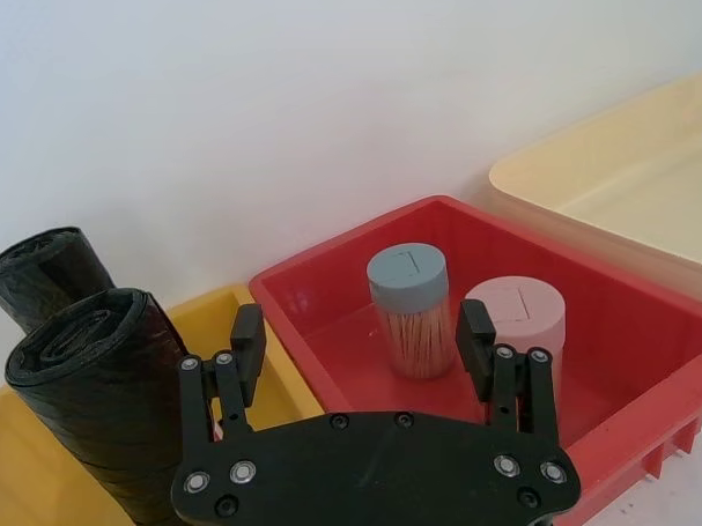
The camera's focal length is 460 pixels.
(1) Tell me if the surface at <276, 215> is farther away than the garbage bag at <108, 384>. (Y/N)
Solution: Y
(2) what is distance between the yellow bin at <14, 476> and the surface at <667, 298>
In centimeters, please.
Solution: around 36.0 centimeters
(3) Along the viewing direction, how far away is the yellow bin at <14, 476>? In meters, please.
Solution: around 0.256 meters
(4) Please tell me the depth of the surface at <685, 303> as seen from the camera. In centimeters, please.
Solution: around 21.4 centimeters
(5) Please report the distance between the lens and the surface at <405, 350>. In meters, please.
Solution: around 0.289 meters
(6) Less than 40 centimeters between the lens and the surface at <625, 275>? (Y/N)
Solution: Y
